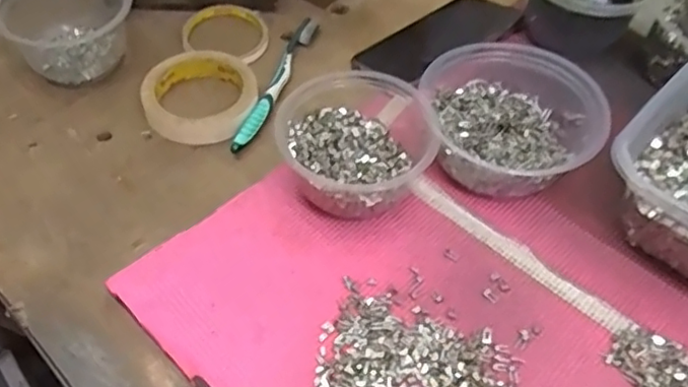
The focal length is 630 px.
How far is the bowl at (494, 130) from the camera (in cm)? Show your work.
Edges: (436, 118), (612, 118)
Actual size parallel to the image plane ≈ 13.4 cm
Size in the image = 612 - 436 = 176 px
Depth = focal length · actual size / size in the image = 630 · 13.4 / 176 = 48.0 cm
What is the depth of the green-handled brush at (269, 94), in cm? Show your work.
Edges: (312, 19), (235, 153)
Actual size parallel to the image plane ≈ 13.9 cm
Size in the image = √((312 - 235)² + (153 - 19)²) = 155 px
Depth = focal length · actual size / size in the image = 630 · 13.9 / 155 = 56.5 cm
